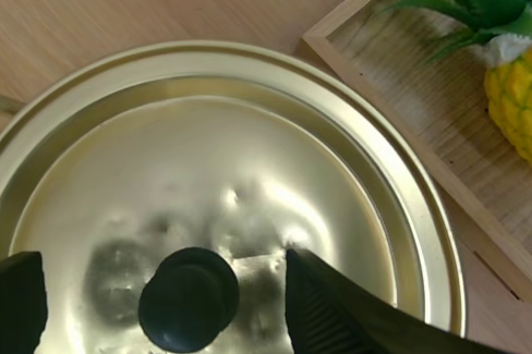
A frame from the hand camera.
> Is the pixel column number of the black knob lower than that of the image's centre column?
yes
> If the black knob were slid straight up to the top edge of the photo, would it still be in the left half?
yes
